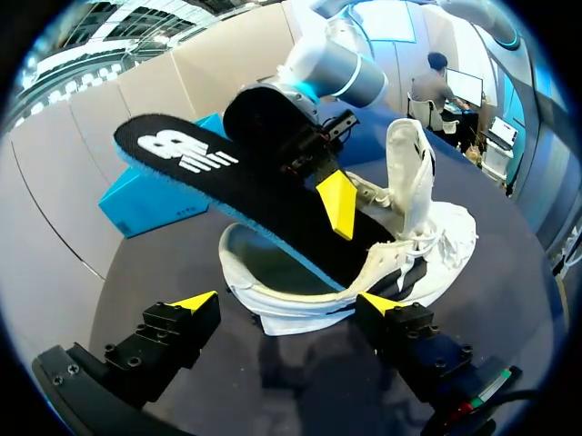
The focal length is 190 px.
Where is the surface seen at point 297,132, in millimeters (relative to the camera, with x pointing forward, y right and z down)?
(167, 8, -85)

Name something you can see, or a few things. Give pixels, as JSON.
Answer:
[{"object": "shoe", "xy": [418, 209]}]

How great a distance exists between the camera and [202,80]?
5.698 ft

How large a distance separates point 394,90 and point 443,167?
1855 millimetres

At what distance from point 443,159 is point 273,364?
502 mm

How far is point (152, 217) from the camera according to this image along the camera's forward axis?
36.6 centimetres

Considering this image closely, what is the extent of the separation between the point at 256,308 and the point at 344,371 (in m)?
0.111

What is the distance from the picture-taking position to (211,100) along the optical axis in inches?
76.90

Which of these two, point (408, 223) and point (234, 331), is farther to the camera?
point (234, 331)

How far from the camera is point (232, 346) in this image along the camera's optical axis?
18.2 cm

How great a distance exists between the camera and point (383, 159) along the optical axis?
36.3 centimetres

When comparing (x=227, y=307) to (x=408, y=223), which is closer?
(x=408, y=223)

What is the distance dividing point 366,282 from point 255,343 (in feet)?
0.477

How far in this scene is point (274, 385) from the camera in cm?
14.3

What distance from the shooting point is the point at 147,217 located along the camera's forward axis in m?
0.364

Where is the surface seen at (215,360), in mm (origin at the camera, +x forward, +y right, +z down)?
(172, -87, 162)

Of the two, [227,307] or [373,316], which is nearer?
[373,316]

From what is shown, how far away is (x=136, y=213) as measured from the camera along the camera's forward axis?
34.8 cm
